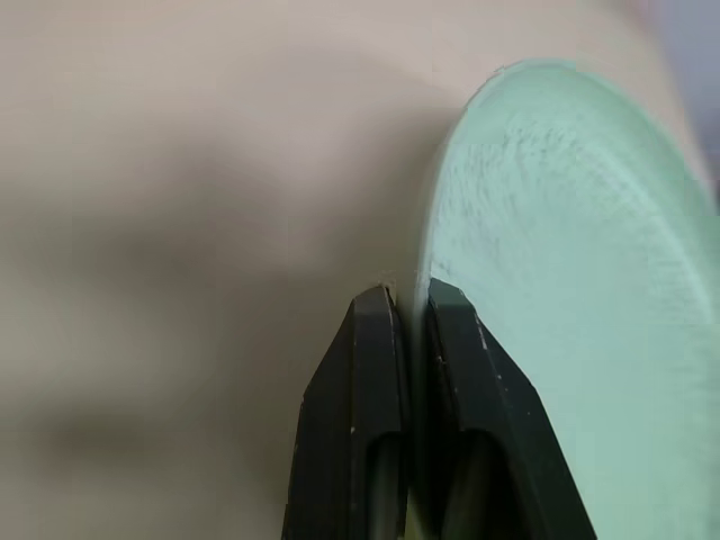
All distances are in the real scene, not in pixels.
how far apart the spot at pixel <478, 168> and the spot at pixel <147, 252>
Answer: Approximately 97 mm
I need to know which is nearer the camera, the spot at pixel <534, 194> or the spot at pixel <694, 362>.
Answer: The spot at pixel <534, 194>
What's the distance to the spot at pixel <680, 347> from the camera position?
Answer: Approximately 182 mm
